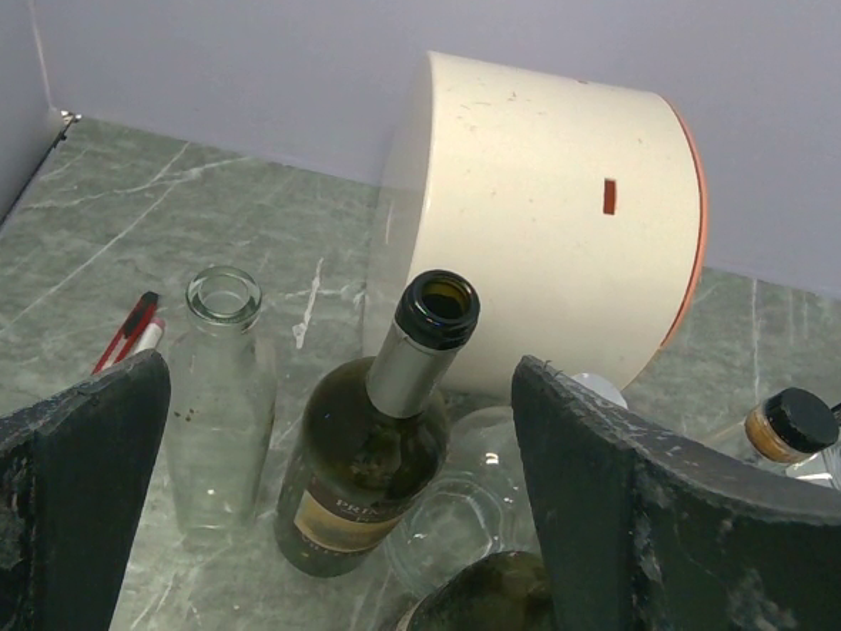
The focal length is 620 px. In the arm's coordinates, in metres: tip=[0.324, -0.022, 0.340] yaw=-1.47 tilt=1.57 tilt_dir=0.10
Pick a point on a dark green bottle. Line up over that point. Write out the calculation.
Dark green bottle: at (367, 459)
Going straight down, the gripper lands at: (242, 628)
Offset right in the picture ≈ 0.039 m
Offset up in the picture ≈ 0.038 m
Picture right, in the arm's axes = (cos(yaw), sin(yaw)) = (cos(-1.47), sin(-1.47)) = (0.101, -0.995)
Picture up, in the arm's axes = (-sin(yaw), cos(yaw)) = (0.995, 0.101)
Move = offset right × picture right + offset up × picture up = 0.039 × (0.101, -0.995) + 0.038 × (0.995, 0.101) = (0.042, -0.035) m
Goal = tip + move = (0.324, -0.022) + (0.042, -0.035) = (0.366, -0.057) m
Length of the move = √(0.042² + (-0.035)²) = 0.055 m
Already lined up (within 0.02 m)? 0.055 ≥ 0.02, so no
